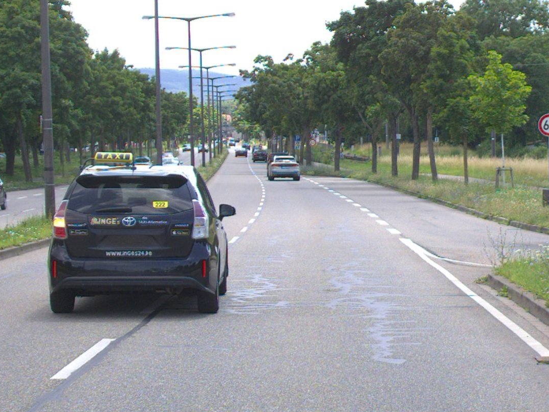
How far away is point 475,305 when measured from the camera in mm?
20201

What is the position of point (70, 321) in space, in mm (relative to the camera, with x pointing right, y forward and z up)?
(-2031, 17608, -1145)

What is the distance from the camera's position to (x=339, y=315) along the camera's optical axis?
18670mm

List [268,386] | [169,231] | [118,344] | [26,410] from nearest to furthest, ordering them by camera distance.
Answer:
[26,410] < [268,386] < [118,344] < [169,231]

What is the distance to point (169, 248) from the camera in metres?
17.1

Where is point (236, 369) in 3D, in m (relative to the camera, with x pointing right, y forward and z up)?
(-0.29, 13.66, -1.26)

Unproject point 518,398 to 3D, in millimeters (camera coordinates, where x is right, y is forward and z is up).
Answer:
(1671, 11959, -1309)

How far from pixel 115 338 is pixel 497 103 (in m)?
48.9

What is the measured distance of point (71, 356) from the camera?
14.5 metres

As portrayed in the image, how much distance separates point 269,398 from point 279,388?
62cm

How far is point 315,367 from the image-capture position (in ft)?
45.2

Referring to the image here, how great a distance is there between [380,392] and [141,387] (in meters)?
1.69

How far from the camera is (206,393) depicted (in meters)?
12.2

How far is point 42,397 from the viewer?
11949 mm

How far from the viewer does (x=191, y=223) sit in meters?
17.1

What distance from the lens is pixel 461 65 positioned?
7465 centimetres

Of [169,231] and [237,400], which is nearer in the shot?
[237,400]

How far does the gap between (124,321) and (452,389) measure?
624 centimetres

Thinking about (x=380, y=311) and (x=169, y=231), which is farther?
(x=380, y=311)

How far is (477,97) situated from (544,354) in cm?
6119

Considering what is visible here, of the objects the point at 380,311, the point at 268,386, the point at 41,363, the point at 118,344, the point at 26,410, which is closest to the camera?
the point at 26,410

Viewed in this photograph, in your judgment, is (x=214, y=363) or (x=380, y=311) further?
(x=380, y=311)

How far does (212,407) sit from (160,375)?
1.77 meters
